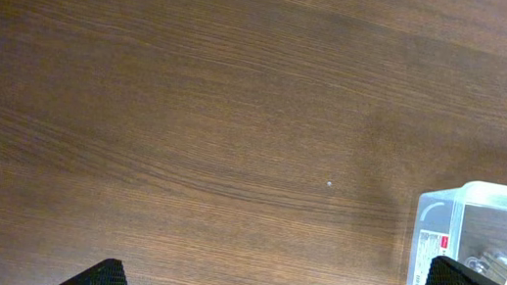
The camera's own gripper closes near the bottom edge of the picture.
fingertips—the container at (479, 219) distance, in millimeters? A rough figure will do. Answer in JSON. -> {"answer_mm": 420}
